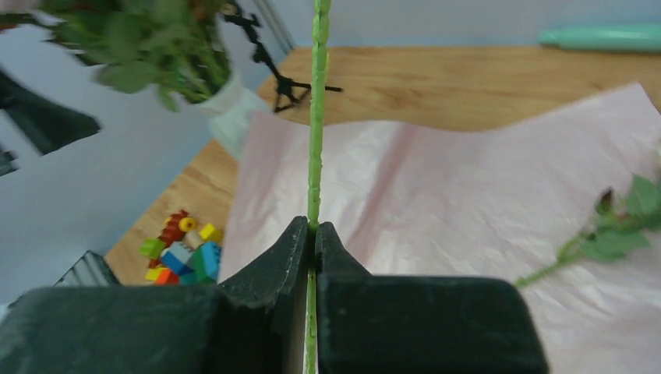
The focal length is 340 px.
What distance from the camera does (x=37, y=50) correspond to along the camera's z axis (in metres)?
0.601

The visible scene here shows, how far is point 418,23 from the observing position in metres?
0.650

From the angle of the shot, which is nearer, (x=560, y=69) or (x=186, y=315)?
(x=186, y=315)

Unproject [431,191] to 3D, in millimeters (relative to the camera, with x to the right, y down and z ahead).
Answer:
(139, 8, 445)

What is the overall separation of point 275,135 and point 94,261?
0.577m

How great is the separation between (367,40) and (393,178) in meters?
0.459

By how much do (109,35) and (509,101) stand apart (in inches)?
19.78

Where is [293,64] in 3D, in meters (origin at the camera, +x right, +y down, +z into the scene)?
(-0.088, -0.317, 0.876)

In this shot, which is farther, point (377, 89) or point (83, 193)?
point (83, 193)

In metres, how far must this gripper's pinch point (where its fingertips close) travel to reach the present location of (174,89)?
0.277

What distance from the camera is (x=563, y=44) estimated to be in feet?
1.643

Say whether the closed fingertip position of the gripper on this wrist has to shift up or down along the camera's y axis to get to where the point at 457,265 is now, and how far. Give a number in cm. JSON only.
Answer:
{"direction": "down", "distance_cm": 7.3}

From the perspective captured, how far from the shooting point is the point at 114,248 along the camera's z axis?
717 millimetres

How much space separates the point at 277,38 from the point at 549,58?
67.8cm

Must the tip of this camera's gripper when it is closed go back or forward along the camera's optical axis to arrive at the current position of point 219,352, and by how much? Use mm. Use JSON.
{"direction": "back", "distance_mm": 110}

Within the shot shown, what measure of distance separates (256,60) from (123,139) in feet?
1.189

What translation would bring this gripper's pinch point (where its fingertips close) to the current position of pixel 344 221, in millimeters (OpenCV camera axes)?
(26, 26, 249)

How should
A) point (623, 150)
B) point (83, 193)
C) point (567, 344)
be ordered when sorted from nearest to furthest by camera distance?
point (567, 344)
point (623, 150)
point (83, 193)

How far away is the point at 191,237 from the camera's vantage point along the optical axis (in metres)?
0.591

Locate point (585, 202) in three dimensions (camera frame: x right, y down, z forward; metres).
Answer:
(0.282, 0.020, 0.361)

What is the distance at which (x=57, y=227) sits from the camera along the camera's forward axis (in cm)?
70.0

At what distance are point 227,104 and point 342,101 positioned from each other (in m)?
0.343

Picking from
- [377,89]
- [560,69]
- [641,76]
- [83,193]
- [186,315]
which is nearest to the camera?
[186,315]

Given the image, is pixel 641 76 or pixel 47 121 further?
pixel 641 76

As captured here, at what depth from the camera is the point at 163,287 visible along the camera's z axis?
3.4 centimetres

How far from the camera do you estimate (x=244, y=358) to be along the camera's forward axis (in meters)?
0.050

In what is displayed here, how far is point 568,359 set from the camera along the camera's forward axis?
0.941 ft
